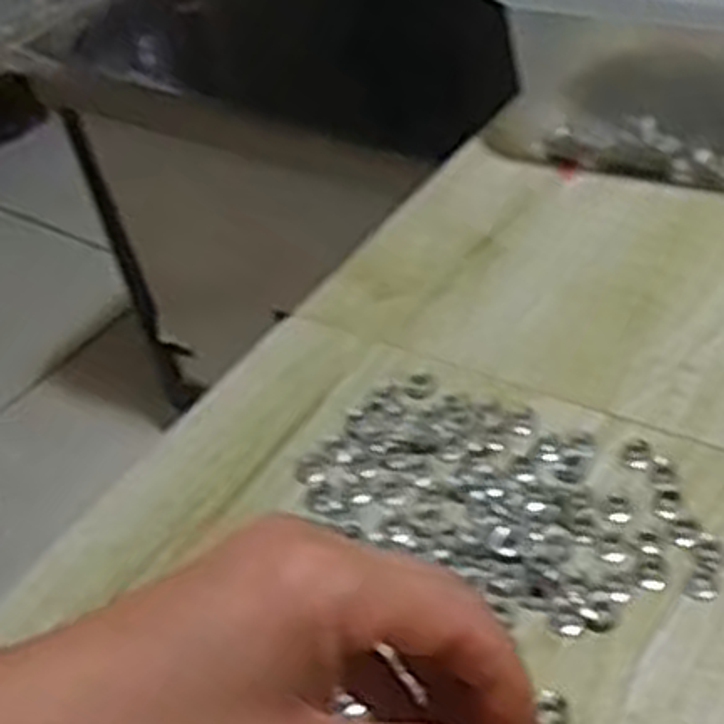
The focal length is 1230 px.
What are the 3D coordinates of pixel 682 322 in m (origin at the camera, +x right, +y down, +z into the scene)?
(0.127, -0.016, 0.477)

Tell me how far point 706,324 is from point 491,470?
0.112 metres

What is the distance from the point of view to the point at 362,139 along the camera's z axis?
3.794ft

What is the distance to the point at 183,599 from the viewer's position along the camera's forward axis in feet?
0.930

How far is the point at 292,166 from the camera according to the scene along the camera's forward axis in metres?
1.132

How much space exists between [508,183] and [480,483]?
18.9 centimetres

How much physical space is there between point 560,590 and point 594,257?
182mm

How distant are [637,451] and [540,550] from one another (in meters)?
0.058

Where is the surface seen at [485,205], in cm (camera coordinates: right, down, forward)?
(5.6, -6.9, 55.4)

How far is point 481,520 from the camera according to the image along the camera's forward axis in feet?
1.356

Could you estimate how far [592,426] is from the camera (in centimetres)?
44.2

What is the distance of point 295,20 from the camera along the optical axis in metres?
1.054

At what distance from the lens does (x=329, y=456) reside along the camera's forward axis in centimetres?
45.2

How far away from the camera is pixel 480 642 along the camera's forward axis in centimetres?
29.3

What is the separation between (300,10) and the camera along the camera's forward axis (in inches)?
41.34

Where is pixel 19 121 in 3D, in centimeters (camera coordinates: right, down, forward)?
(-39.8, -28.0, 156.7)
